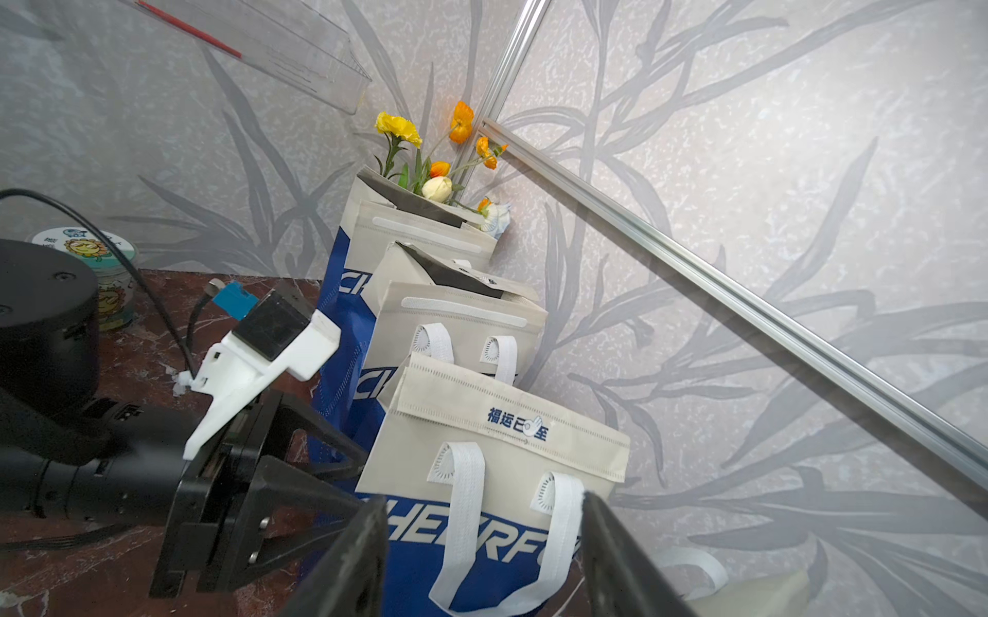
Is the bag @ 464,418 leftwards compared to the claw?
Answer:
yes
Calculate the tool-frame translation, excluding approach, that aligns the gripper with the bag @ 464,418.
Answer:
1.4 cm to the left, then 8.6 cm down
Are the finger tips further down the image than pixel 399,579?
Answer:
no
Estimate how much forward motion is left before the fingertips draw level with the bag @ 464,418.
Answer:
12.6 cm
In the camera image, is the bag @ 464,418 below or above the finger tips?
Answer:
above
